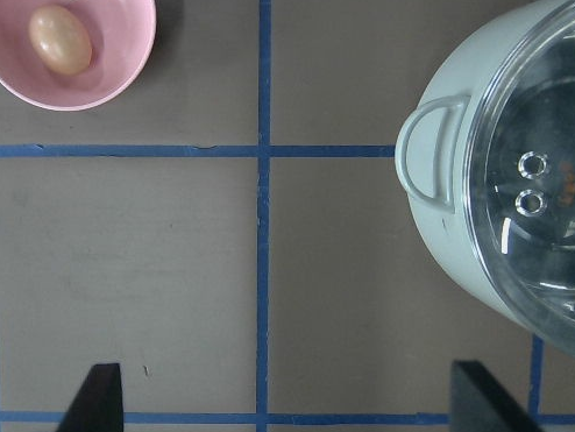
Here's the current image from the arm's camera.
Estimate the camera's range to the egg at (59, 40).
41 cm.
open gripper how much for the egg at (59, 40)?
6 cm.
